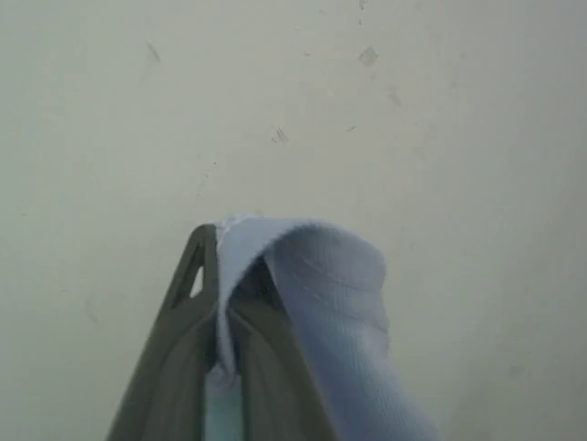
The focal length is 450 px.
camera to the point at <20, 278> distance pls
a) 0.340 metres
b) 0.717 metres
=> a)
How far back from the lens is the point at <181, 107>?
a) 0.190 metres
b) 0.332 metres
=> b)
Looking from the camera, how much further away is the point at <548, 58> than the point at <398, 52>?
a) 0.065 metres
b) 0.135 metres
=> a)
